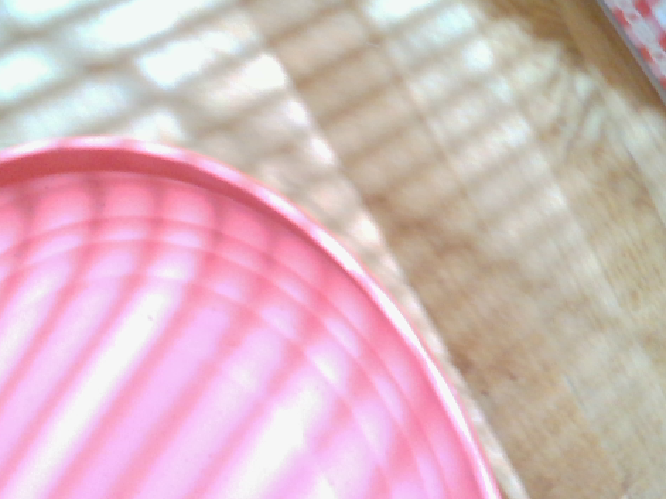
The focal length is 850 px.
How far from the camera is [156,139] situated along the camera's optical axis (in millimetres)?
322

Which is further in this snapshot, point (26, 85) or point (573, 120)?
point (573, 120)

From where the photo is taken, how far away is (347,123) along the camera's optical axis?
360 millimetres

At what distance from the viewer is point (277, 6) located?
13.76 inches

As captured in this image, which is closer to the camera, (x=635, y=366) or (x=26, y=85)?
(x=26, y=85)

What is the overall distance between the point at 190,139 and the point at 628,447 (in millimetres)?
256

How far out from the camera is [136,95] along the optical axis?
0.320 metres

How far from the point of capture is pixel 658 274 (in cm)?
43.6

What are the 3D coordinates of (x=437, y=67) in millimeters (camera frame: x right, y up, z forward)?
(47, 81, 383)

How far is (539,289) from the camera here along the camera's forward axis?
40.1 centimetres

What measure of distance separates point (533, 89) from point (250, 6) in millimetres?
144

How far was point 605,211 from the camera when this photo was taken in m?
0.423

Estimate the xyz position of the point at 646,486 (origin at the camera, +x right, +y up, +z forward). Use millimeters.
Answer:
(150, -114, 423)

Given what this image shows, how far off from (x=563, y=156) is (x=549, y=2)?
0.074m

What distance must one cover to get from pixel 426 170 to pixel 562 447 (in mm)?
143

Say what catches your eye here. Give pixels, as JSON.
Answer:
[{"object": "plate", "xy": [129, 395]}]

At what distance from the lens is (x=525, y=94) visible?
1.326 feet
